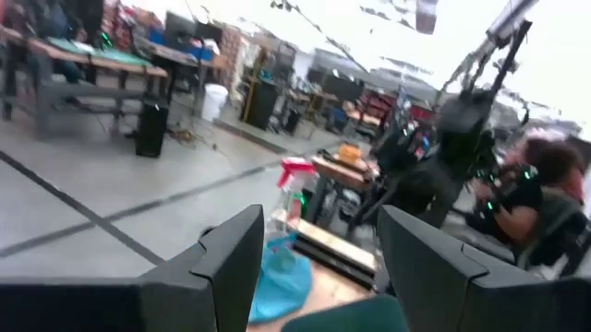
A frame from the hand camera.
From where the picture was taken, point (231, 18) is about eighteen feet away.
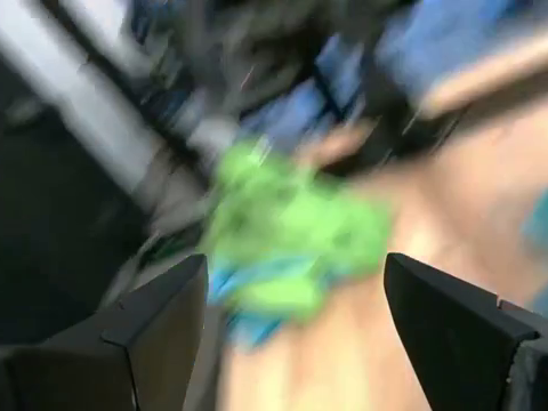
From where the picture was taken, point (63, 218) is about seven feet away.
